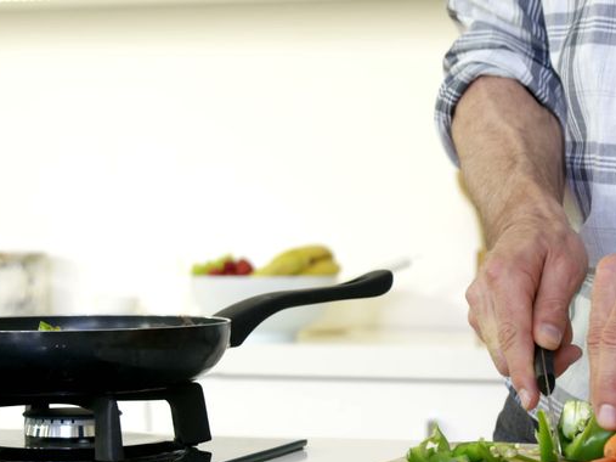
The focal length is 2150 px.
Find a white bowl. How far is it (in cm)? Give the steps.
Position in the image: (253, 286)
Endpoints: (192, 291), (323, 310)
Apparent size = sqrt((323 - 192)^2 + (310 - 291)^2) = 132 px
Physical size ≈ 18.3 cm
Distance from the camera = focal length * physical size / apparent size = 2150 * 18.3 / 132 = 298.1 cm
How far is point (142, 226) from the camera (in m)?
3.38
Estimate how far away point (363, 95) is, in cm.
327.4
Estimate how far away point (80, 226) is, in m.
3.42
